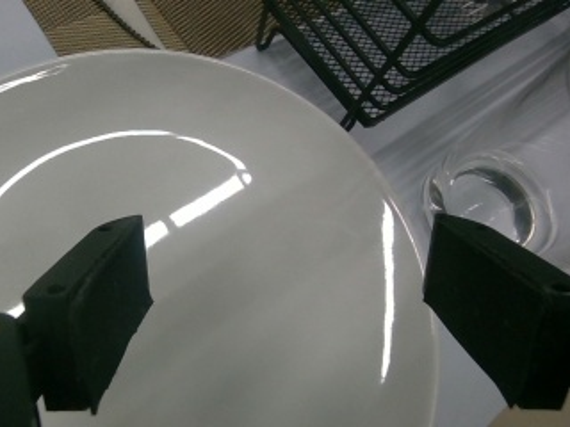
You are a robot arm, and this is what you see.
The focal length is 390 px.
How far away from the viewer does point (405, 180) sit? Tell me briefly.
Point (405, 180) has a depth from the camera of 194 mm.
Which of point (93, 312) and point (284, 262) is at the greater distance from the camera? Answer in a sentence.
Of the two, point (93, 312) and point (284, 262), the farther is point (284, 262).
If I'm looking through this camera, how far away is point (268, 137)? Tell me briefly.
The photo places point (268, 137) at a depth of 167 mm.
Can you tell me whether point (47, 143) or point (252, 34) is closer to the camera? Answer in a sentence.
When point (47, 143) and point (252, 34) are compared by distance to the camera, the closer is point (47, 143).
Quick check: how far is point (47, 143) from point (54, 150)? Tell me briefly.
The estimated distance from point (54, 150) to point (47, 143) is 4 mm.
